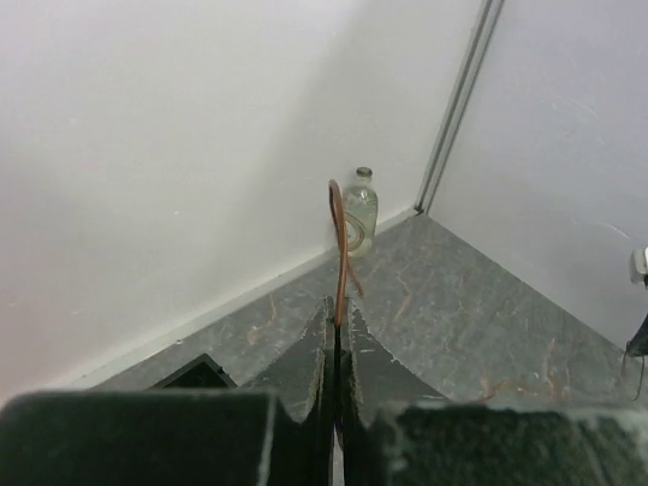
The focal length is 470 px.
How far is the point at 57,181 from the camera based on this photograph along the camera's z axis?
0.47m

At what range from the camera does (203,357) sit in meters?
0.58

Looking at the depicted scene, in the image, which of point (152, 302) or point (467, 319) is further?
point (467, 319)

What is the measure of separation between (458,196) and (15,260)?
798 mm

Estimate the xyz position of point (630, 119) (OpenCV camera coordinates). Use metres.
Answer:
(0.480, -0.193, 0.713)

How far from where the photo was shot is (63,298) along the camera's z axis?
55.5 centimetres

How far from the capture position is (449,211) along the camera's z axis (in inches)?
40.58

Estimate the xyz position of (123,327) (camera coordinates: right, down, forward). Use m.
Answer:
(-0.272, 0.115, 0.648)

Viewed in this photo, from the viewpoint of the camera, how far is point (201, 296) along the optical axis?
725mm

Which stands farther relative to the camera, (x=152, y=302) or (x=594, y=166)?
(x=594, y=166)

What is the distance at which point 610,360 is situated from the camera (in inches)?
30.55

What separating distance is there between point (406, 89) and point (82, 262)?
0.56 metres

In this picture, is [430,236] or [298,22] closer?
[298,22]

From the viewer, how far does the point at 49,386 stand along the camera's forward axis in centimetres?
61.1

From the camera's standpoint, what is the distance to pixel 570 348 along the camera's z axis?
2.575 ft

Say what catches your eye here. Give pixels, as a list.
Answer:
- cable (342,237)

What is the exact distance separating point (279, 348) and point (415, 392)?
64.4 centimetres

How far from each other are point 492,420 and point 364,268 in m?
0.83
